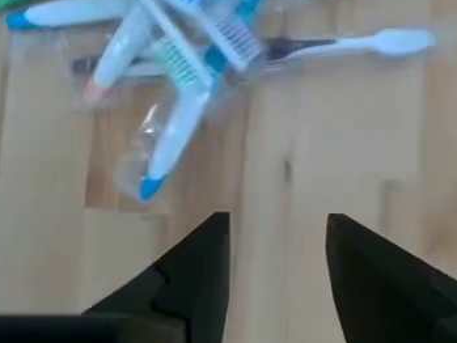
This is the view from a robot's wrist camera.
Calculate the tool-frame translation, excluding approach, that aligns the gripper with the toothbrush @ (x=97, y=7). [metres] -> 0.081 metres to the left; 0.052 metres up
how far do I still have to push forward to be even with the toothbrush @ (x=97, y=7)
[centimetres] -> Approx. 12.9 centimetres
